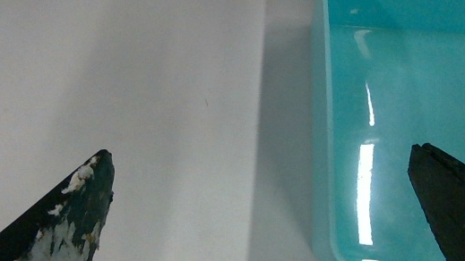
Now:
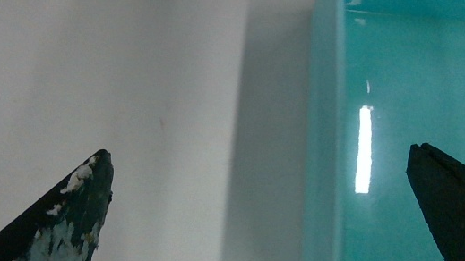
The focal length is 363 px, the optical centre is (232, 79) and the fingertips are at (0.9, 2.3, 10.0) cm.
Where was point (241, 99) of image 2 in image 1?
[263, 85]
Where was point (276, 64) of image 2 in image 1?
[287, 62]
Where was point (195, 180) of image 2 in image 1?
[233, 139]
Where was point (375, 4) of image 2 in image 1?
[354, 20]
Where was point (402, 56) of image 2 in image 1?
[377, 56]
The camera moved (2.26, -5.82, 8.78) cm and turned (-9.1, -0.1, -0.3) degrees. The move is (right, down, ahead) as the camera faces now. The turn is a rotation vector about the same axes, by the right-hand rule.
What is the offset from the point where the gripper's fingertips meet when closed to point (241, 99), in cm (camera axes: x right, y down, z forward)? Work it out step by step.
Match in image 1: (263, 85)
Lens distortion: small
With the camera's turn undone = (263, 85) rotated by (9.1, 0.1, 0.3) degrees = (264, 27)
Parallax in y = 27 - 99 = -72 px
Pixels from centre = 27 - 79 = -52 px
Depth = (focal length × move down - pixels from centre × move ahead) / parallax = (363 × (-5.82) - (-52) × 8.78) / (-72) = (-2112.66 - (-456.56)) / (-72) = -1656.1 / (-72) = 23.0 cm
Right of the camera = (x - centre x) × depth / focal length = (241 - 232) × 23.0 / 363 = 0.6 cm
Down from the camera = (y - centre y) × depth / focal length = (99 - 79) × 23.0 / 363 = 1.3 cm
Offset = (right, down, depth) - fingertips = (0.6, 1.3, 23.0) - (0.9, 2.3, 10.0) = (-0.3, -1.0, 13.0) cm
Between the fingers? no
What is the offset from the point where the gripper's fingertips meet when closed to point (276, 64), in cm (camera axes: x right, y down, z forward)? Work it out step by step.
Match in image 1: (287, 62)
Lens distortion: small
With the camera's turn undone = (287, 62) rotated by (9.1, 0.1, 0.3) degrees = (289, 4)
Parallax in y = 4 - 64 = -60 px
Pixels from centre = 4 - 79 = -75 px
Depth = (focal length × move down - pixels from centre × move ahead) / parallax = (363 × (-5.82) - (-75) × 8.78) / (-60) = (-2112.66 - (-658.5)) / (-60) = -1454.16 / (-60) = 24.2 cm
Right of the camera = (x - centre x) × depth / focal length = (276 - 232) × 24.2 / 363 = 2.9 cm
Down from the camera = (y - centre y) × depth / focal length = (64 - 79) × 24.2 / 363 = -1.0 cm
Offset = (right, down, depth) - fingertips = (2.9, -1.0, 24.2) - (0.9, 2.3, 10.0) = (2.0, -3.3, 14.2) cm
Between the fingers? no
